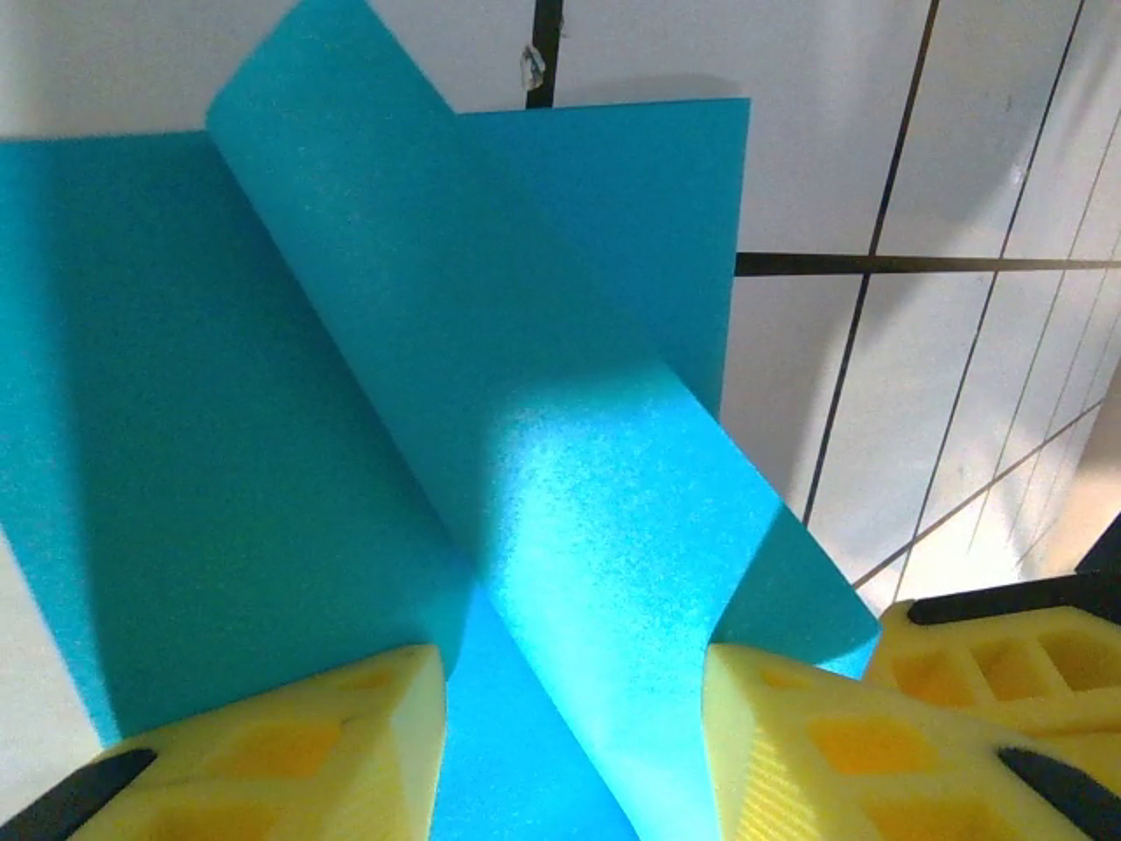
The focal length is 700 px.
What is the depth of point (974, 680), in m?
0.11
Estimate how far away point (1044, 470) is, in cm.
42.5
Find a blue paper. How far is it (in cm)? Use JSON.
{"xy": [601, 503], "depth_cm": 7.8}
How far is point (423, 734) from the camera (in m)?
0.08
